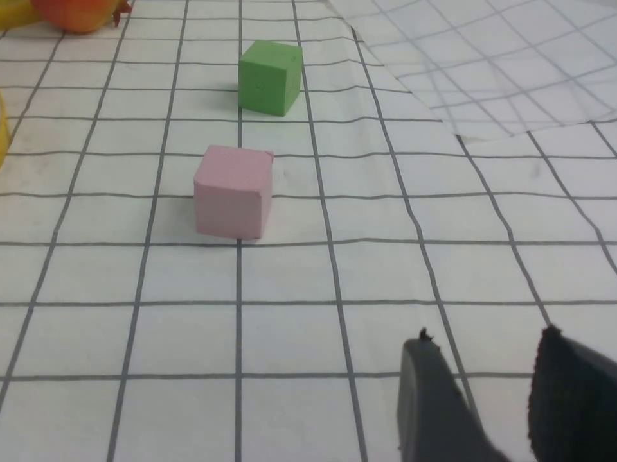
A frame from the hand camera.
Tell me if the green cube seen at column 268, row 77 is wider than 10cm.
No
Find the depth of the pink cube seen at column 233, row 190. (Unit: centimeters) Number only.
28
